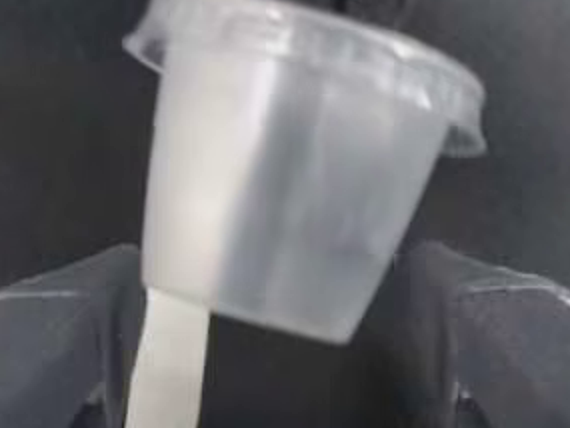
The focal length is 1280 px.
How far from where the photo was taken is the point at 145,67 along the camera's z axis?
7.00 inches

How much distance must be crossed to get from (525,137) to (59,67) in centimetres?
6.6

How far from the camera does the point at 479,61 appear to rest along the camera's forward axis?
0.605 feet

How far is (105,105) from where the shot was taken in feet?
0.575

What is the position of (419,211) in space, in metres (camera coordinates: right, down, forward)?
(0.018, 0.000, 0.175)

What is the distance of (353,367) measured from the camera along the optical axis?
0.166 meters

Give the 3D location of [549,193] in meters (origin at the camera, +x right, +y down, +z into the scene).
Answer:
(0.037, -0.003, 0.178)

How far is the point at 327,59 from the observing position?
117mm

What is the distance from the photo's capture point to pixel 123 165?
0.565 ft

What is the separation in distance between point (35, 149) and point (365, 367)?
0.173 ft

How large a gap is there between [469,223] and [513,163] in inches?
0.46

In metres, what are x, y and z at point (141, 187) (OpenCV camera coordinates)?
(-0.019, -0.004, 0.171)

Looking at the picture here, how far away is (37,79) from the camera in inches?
6.91

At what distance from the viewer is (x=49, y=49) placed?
177 mm

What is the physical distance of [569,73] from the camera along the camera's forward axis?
0.185 metres
